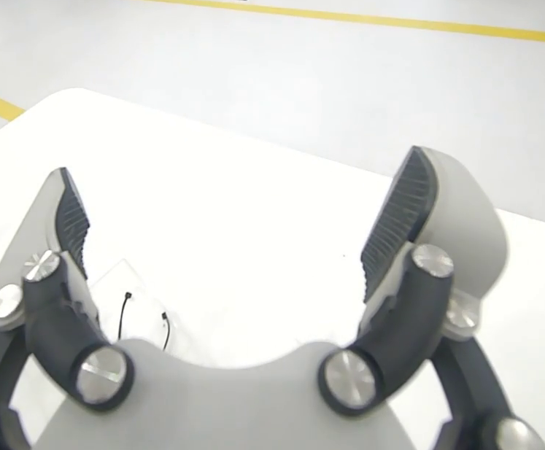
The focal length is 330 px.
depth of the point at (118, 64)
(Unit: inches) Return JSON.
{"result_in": 66.2}
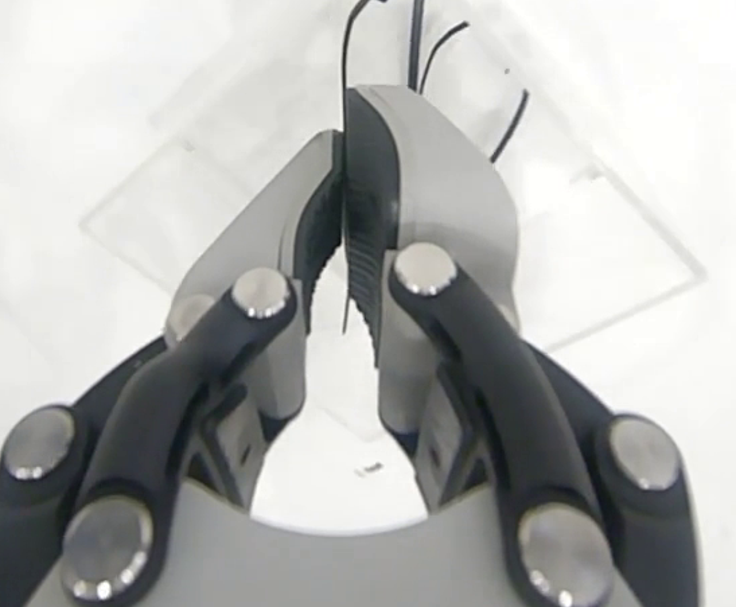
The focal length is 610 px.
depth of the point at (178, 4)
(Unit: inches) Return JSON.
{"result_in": 5.1}
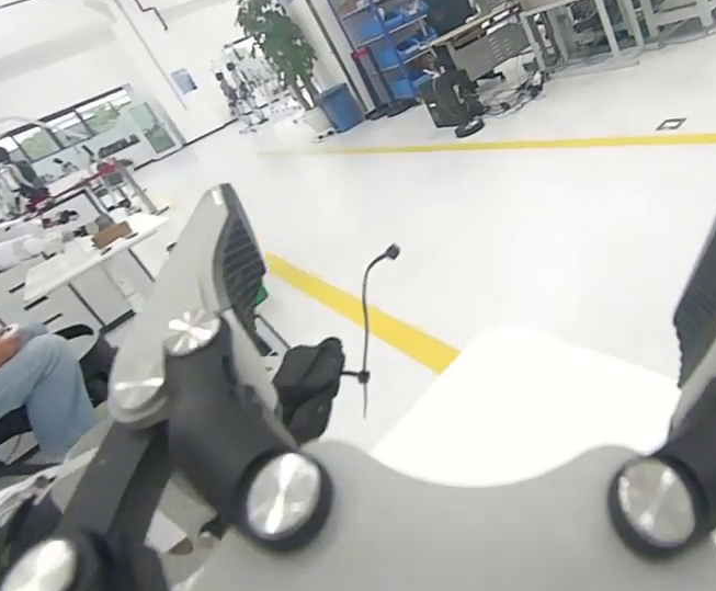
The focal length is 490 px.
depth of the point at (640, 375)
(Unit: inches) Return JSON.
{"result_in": 18.1}
